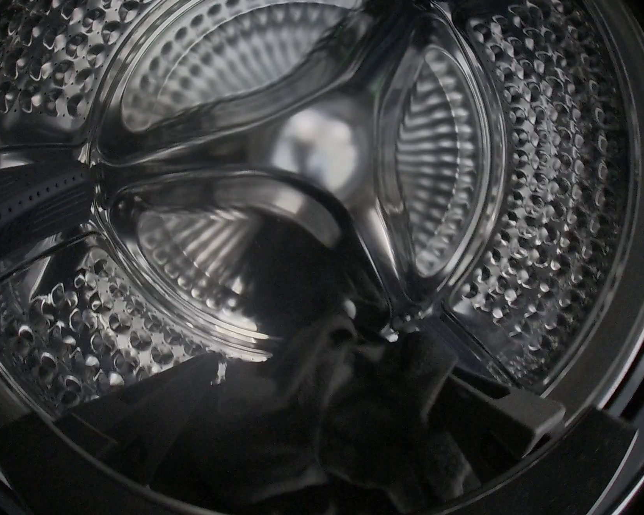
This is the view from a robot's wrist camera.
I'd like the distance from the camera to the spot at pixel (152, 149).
15 cm.

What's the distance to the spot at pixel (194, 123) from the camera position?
14 cm.

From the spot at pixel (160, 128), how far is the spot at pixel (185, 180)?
6 cm.

